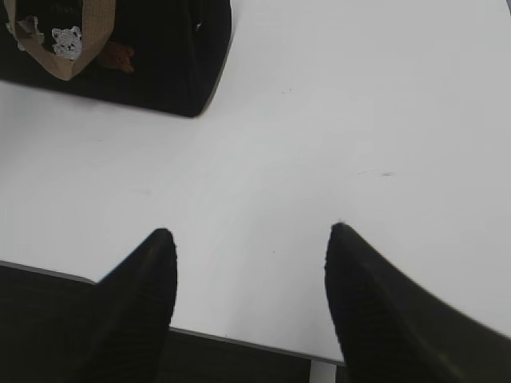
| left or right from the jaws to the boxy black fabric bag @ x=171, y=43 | Left. |
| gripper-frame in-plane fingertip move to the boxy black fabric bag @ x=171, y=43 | Left by 2.7 inches, up by 1.4 inches. |
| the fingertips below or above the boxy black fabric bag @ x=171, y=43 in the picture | Below. |
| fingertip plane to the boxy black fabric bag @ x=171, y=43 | 10.6 inches. |
